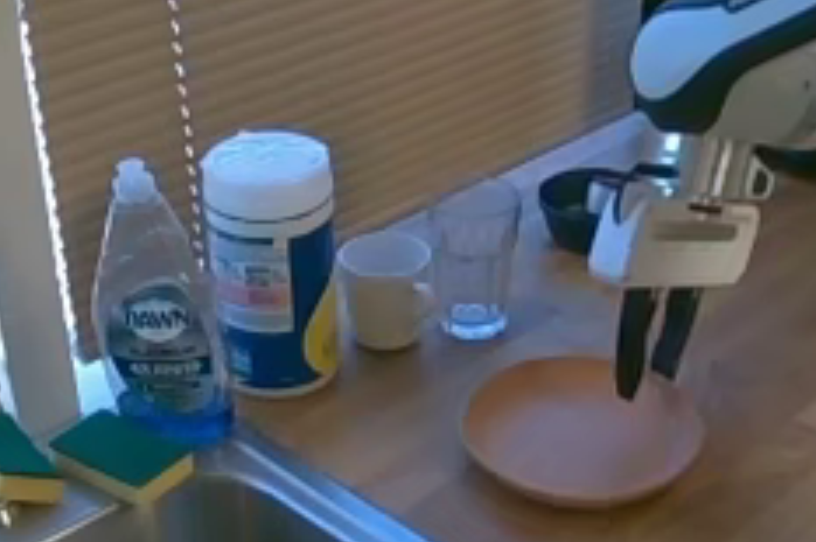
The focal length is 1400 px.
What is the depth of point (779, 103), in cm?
98.8
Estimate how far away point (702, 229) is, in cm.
114.5
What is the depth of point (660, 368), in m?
1.195
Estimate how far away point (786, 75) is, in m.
0.982
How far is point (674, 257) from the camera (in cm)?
112.0
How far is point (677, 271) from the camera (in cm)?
112.9
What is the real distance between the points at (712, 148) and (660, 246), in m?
0.086
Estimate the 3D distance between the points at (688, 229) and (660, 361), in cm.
12.8
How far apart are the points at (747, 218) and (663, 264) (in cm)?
12.2
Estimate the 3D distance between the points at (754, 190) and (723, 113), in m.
0.192
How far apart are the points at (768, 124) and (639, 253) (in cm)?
14.3
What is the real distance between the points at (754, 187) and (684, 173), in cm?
8.8
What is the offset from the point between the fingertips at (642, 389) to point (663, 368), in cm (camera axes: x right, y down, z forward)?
2.1, -1.7, 1.6
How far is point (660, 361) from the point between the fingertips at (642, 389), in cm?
3.4
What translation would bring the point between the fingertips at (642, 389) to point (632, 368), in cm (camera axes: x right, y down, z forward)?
-1.6, -1.9, -3.9
